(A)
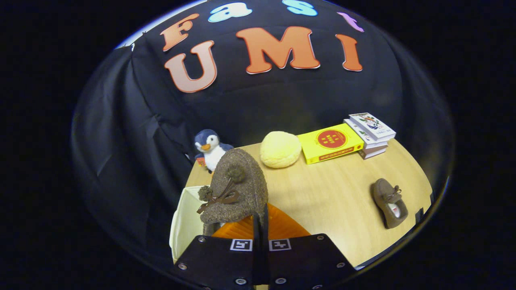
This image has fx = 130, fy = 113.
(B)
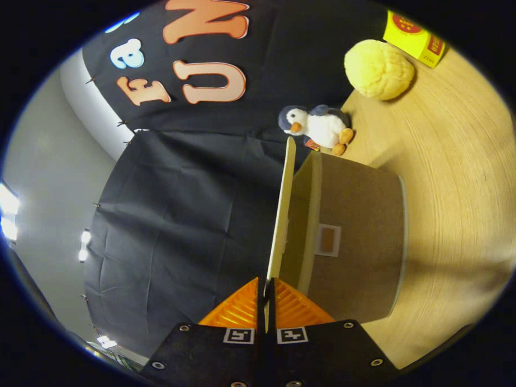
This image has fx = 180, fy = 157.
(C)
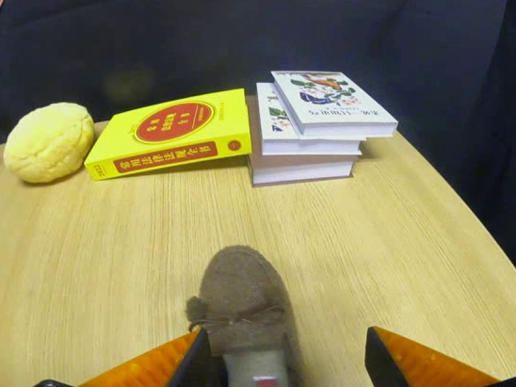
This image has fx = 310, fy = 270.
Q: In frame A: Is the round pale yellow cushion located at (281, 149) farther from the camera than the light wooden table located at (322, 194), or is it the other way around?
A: the round pale yellow cushion
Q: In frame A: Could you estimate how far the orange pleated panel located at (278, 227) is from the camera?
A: 3.4 inches
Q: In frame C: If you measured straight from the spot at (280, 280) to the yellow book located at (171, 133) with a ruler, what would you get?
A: 12.4 inches
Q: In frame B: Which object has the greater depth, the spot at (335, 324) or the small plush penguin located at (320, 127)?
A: the small plush penguin located at (320, 127)
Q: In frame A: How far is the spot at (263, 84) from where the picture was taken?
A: 22.3 inches
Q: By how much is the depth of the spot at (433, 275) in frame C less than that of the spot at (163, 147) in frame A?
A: 16.1 inches
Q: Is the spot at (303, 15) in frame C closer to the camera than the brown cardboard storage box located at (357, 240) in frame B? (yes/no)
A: no
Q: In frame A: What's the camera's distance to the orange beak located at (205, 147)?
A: 18.6 inches
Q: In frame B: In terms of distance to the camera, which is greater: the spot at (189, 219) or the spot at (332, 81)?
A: the spot at (189, 219)
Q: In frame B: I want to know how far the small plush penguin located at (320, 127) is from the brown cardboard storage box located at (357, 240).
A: 15.1 inches
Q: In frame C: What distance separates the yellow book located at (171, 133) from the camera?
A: 17.9 inches
